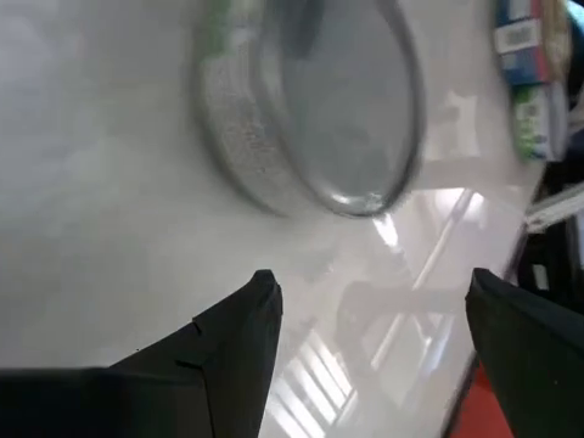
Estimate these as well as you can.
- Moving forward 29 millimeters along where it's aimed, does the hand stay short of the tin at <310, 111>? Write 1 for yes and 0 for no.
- 0
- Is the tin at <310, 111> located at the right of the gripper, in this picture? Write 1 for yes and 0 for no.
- 0
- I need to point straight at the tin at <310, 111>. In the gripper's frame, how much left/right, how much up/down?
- left 17 millimeters, then up 47 millimeters
